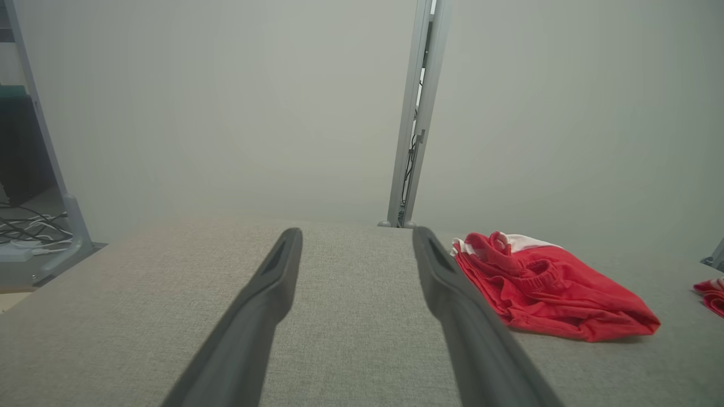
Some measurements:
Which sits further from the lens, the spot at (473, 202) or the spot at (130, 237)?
Probably the spot at (473, 202).
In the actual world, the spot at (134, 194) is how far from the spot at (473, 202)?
Roughly 95.0 centimeters in a straight line.
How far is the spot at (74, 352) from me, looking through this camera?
21.8 centimeters, roughly.
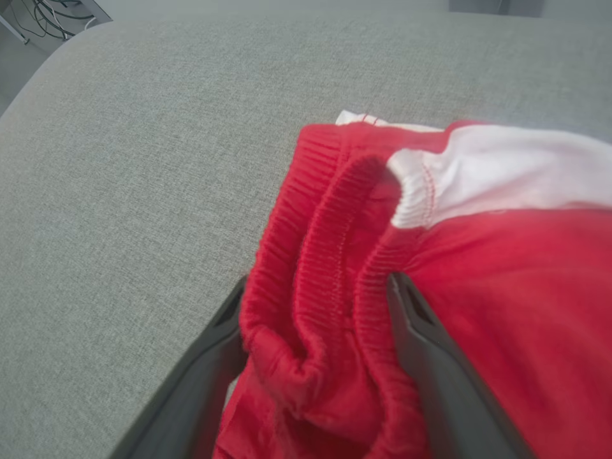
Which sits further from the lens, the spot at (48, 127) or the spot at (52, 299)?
Probably the spot at (48, 127).
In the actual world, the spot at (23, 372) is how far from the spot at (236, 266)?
Roughly 14.9 centimeters in a straight line.
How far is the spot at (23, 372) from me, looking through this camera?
18.3 centimeters, roughly.
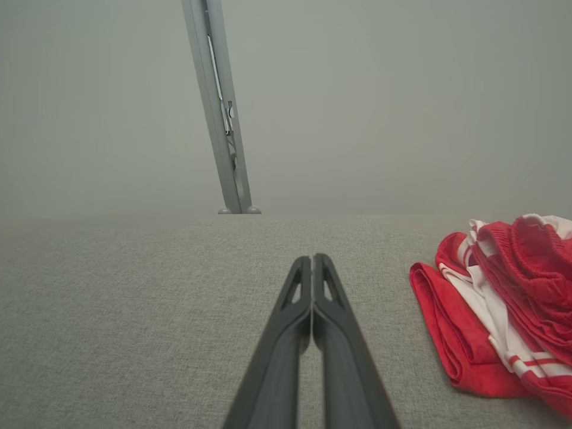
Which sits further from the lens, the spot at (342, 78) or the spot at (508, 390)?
Probably the spot at (342, 78).
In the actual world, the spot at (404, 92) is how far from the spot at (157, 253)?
Roughly 54.0 centimeters in a straight line.
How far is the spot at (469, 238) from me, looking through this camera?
25.9 centimeters, roughly.
